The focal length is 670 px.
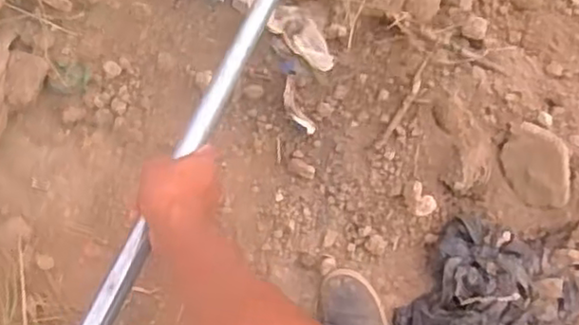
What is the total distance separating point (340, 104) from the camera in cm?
121.1

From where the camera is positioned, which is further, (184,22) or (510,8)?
(510,8)

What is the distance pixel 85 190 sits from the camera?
127.4cm

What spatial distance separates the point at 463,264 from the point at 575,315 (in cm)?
22.7

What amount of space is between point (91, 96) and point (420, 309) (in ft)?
2.348

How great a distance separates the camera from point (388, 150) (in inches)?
48.78

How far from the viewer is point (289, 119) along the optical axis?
48.22 inches

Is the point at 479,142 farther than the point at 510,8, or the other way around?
the point at 510,8

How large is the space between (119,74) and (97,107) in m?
0.079

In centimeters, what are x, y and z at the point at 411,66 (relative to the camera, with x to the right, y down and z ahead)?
(21.1, -16.9, 119.7)

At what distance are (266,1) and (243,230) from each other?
595mm

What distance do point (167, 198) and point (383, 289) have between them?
0.758 meters

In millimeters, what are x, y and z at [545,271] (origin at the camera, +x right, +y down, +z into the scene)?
(435, 186, 1212)

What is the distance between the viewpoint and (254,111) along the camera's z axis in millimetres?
1228

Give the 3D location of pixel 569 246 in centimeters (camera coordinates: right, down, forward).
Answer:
(47.5, 14.3, 121.2)

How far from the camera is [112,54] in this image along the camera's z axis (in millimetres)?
1219

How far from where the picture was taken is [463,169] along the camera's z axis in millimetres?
1209

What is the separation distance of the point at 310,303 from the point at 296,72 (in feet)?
1.389

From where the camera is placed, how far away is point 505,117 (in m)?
1.209

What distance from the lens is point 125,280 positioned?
22.62 inches
